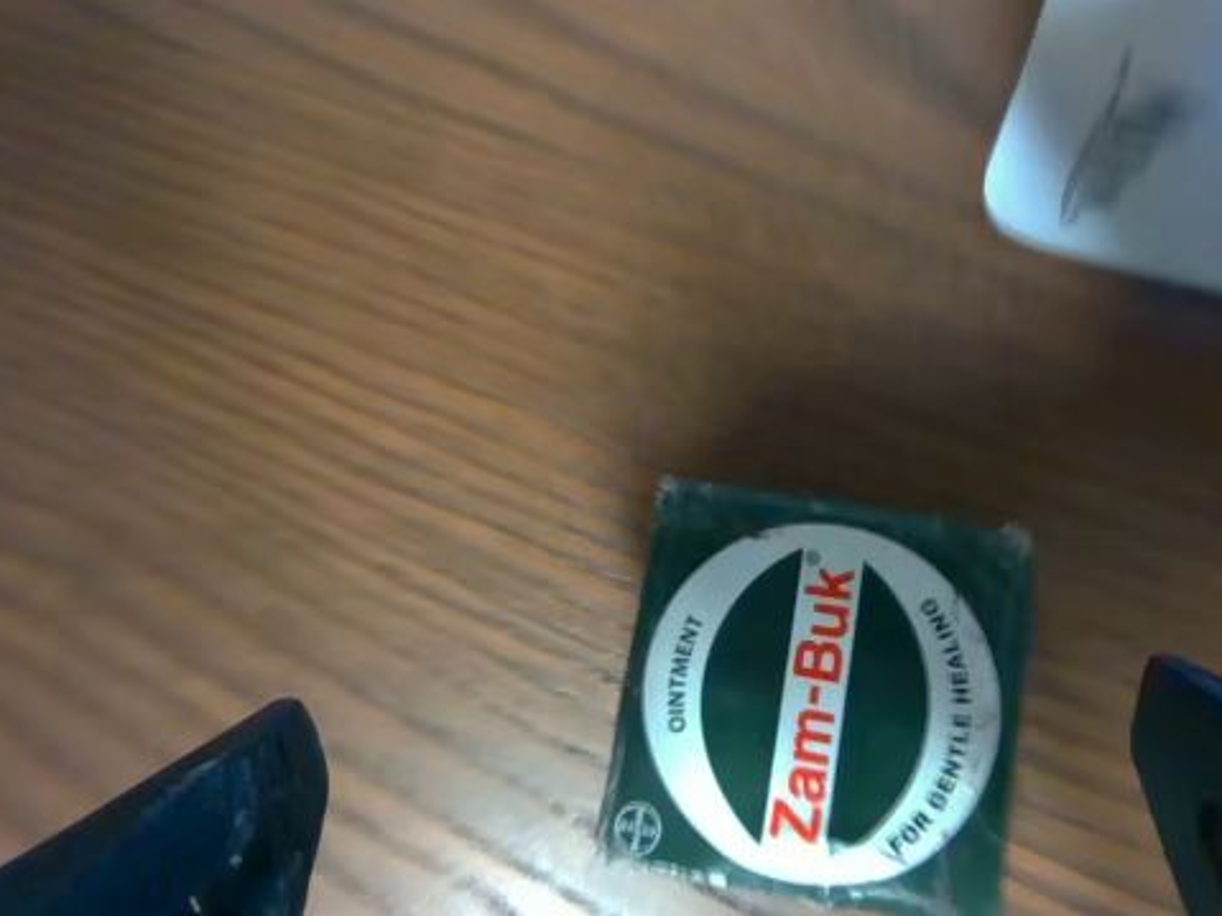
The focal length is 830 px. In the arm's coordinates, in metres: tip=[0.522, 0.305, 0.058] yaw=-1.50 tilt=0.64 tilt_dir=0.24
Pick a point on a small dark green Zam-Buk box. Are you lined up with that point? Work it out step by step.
Small dark green Zam-Buk box: pixel (809, 764)
Spot straight below the gripper: (734, 718)
Offset right in the picture ≈ 0.013 m
Offset up in the picture ≈ -0.007 m
Picture right, in the arm's axes = (cos(yaw), sin(yaw)) = (cos(-1.50), sin(-1.50)) = (0.071, -0.997)
Picture up, in the arm's axes = (-sin(yaw), cos(yaw)) = (0.997, 0.071)
Move = offset right × picture right + offset up × picture up = 0.013 × (0.071, -0.997) + (-0.007) × (0.997, 0.071) = (-0.006, -0.013) m
Goal = tip + move = (0.522, 0.305) + (-0.006, -0.013) = (0.516, 0.292) m
Length of the move = √((-0.006)² + (-0.013)²) = 0.014 m
Lined up (within 0.02 m)? 0.014 < 0.02, so yes
